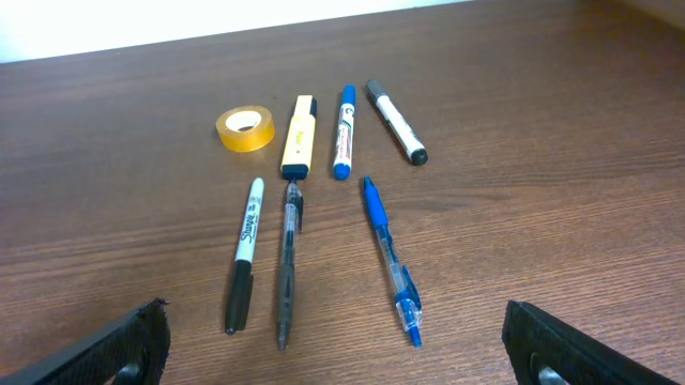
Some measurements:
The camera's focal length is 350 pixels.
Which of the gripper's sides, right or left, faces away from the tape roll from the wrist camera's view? Right.
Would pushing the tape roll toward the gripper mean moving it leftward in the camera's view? No.
